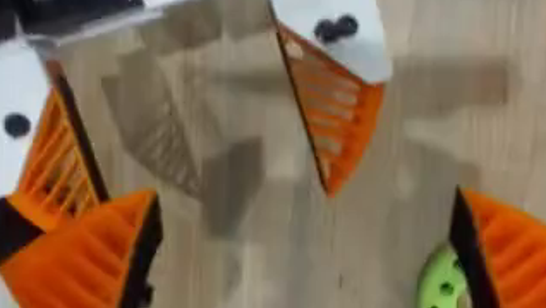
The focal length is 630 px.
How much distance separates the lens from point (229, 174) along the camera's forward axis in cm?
45.0

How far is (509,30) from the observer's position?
0.409 meters

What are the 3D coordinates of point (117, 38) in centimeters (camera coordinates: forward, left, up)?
(44.4, 10.6, 7.9)

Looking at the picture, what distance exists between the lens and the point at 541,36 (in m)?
0.407

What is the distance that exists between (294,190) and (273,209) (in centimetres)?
2.0

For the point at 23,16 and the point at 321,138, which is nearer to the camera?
the point at 23,16

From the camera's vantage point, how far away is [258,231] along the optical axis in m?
0.453

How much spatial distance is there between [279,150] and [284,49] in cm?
18.1

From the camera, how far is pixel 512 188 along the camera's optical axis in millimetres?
424

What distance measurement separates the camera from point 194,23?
435mm

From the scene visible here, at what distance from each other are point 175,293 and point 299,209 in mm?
115

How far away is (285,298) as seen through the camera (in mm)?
459

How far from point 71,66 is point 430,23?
248 millimetres

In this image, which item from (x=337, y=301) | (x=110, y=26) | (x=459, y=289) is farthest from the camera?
(x=337, y=301)

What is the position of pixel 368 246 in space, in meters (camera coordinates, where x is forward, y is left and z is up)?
(0.445, -0.068, -0.067)

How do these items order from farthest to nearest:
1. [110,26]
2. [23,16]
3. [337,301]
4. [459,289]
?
[337,301]
[459,289]
[110,26]
[23,16]

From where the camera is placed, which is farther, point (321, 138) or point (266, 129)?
point (266, 129)

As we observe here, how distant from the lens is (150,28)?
440 mm

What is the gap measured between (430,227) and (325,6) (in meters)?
0.232

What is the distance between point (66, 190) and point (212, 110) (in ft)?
0.605

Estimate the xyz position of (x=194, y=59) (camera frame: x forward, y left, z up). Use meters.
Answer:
(0.439, 0.053, 0.064)

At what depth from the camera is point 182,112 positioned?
44.7 centimetres

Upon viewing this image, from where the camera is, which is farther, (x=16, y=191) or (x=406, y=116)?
(x=406, y=116)
